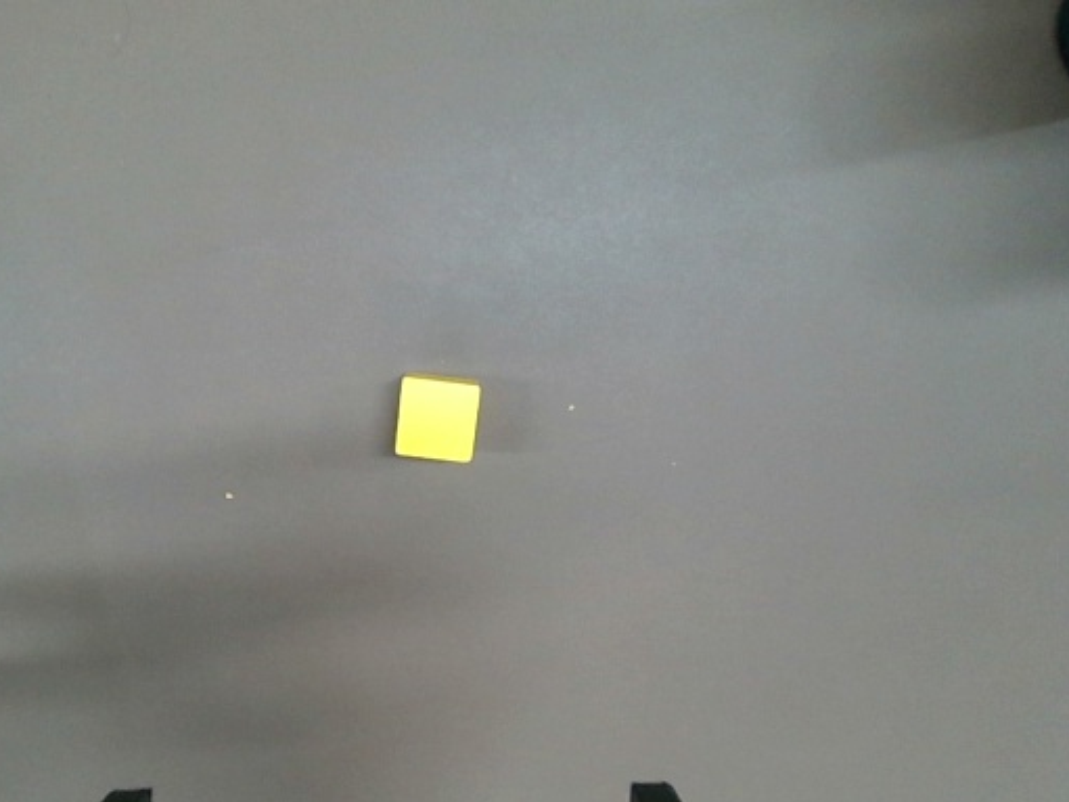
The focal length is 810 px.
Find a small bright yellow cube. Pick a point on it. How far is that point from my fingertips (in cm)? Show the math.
Where the fingertips would meet: pixel (393, 800), depth ≈ 16.4 cm
Small bright yellow cube: pixel (438, 407), depth ≈ 50.8 cm
Forward = object depth − fingertip depth = 50.8 − 16.4 = 34.4 cm
Right of the fingertips ≈ 0.6 cm
Down from the fingertips ≈ -12.1 cm
Total distance = √(forward² + right² + down²) = √(34.4² + 0.6² + (-12.1)²) = 36.5 cm
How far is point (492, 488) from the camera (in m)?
0.57
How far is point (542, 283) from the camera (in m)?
0.54
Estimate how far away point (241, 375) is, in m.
0.55
